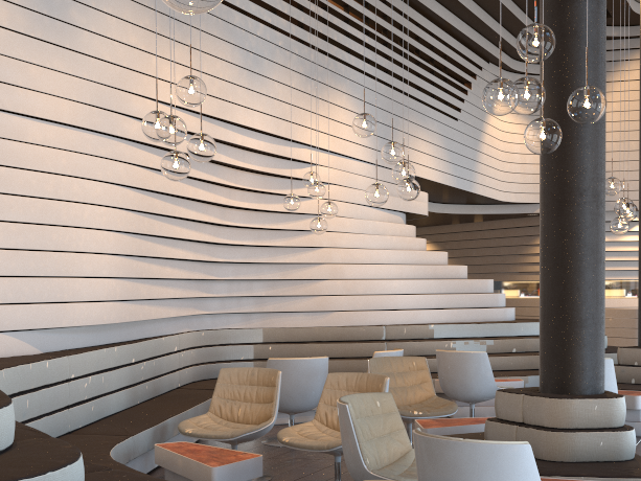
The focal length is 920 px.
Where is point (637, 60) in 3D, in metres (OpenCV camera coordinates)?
(5.69, -3.21, 17.17)

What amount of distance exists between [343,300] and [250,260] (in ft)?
4.25

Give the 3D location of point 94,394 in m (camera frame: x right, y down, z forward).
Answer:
(-1.65, 1.12, 6.60)

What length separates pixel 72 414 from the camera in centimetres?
617

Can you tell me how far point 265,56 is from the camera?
9219 mm

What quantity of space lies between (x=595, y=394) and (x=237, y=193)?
15.8 feet

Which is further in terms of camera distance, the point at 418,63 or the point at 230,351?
the point at 418,63

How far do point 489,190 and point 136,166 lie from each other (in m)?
9.86

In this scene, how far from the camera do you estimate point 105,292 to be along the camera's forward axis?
6962mm

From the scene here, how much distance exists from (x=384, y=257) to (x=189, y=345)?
285cm

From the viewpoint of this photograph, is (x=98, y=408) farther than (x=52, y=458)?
Yes

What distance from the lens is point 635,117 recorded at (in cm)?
1715

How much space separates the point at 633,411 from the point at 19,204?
218 inches

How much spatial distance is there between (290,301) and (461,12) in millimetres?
6068

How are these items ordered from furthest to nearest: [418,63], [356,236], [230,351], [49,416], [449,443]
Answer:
[418,63]
[356,236]
[230,351]
[49,416]
[449,443]

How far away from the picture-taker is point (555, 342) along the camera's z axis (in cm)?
542

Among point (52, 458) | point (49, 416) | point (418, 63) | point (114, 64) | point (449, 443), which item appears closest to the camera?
point (52, 458)

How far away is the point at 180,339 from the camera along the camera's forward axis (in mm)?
9014

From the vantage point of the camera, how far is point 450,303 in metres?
11.3

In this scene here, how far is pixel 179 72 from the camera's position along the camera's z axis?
7882mm

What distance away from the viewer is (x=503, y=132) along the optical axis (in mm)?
17015

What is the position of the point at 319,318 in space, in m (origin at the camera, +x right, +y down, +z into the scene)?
(-0.01, 0.88, 10.39)

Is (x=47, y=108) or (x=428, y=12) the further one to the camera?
(x=428, y=12)
